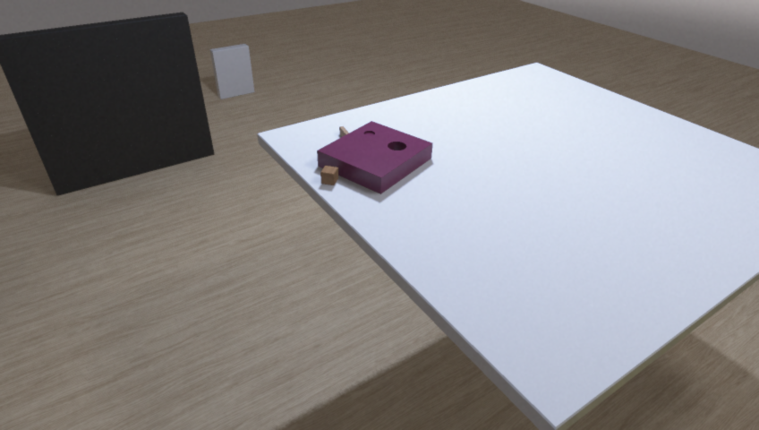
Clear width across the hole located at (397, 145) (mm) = 42
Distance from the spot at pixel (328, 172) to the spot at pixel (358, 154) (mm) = 83
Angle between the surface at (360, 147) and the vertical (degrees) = 90
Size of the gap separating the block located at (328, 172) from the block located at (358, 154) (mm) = 10
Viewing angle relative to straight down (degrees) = 54
